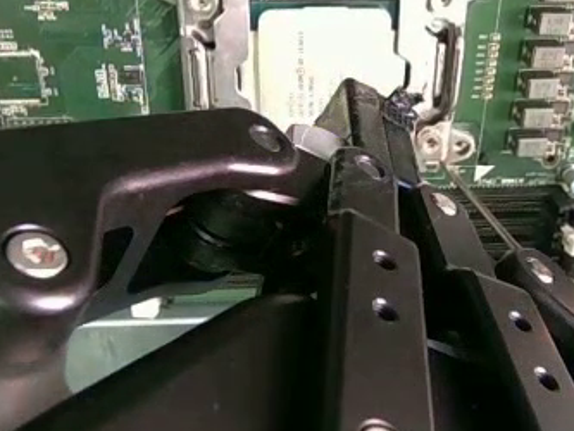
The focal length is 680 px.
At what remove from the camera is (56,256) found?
0.074 m

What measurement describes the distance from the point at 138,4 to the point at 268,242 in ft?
0.368

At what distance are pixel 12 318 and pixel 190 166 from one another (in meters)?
0.036

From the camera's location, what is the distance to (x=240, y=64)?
7.80 inches

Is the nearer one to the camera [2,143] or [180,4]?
[2,143]

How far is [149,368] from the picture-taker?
7.3cm

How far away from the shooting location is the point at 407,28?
7.57 inches

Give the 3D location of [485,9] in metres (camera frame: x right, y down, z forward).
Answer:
(0.059, -0.062, 0.198)

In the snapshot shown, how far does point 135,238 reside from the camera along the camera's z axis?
3.79 inches

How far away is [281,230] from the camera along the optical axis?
0.113m

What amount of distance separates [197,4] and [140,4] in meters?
0.018

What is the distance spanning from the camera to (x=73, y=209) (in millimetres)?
81

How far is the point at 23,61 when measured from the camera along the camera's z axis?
0.203m

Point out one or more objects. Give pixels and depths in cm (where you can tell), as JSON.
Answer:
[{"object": "chip", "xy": [312, 47], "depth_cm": 19.4}, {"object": "fine rod", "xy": [499, 216]}]

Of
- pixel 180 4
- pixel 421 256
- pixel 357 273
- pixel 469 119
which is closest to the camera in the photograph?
pixel 357 273

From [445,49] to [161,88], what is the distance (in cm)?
8.7

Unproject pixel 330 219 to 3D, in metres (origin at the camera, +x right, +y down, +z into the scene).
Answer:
(0.007, 0.001, 0.104)

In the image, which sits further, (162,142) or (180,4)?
(180,4)
